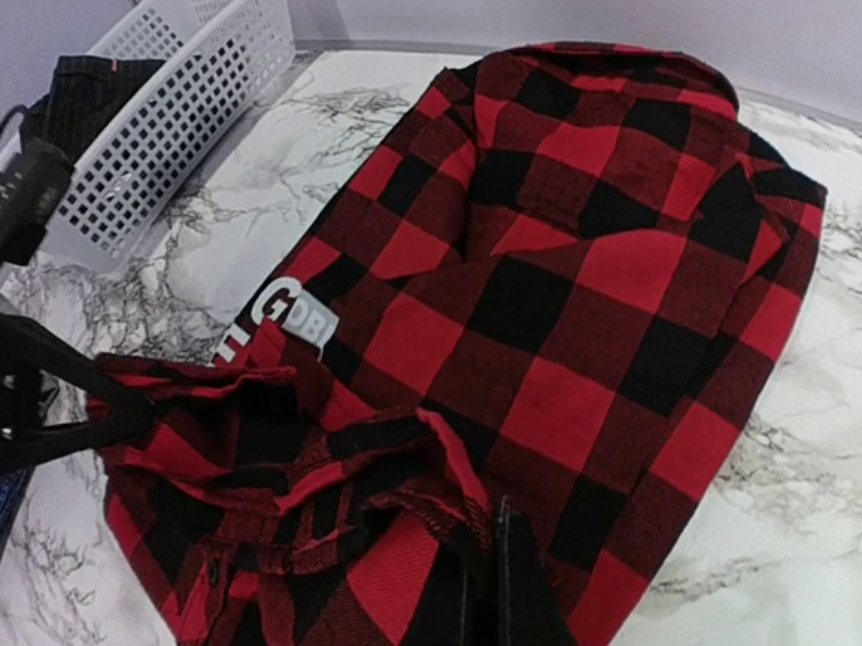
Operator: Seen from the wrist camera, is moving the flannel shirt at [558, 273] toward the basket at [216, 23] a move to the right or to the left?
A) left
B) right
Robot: A) left
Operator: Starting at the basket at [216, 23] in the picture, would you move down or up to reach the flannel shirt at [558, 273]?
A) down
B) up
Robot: A) down
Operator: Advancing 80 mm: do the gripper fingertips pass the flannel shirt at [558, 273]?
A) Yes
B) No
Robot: B) No
